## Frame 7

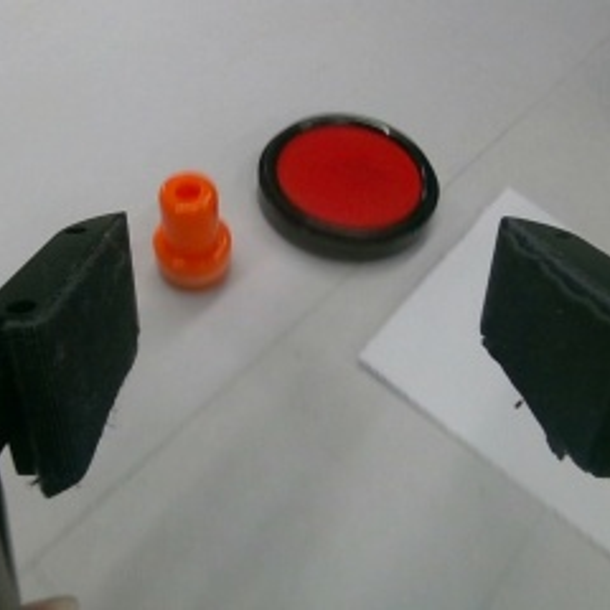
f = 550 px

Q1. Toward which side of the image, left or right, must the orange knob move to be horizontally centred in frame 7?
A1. right

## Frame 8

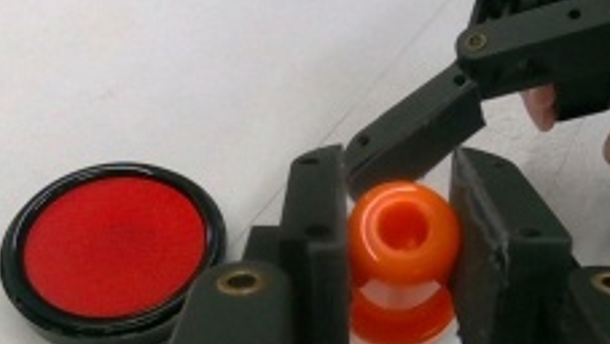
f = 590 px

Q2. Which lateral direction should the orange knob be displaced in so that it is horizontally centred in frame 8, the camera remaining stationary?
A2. left

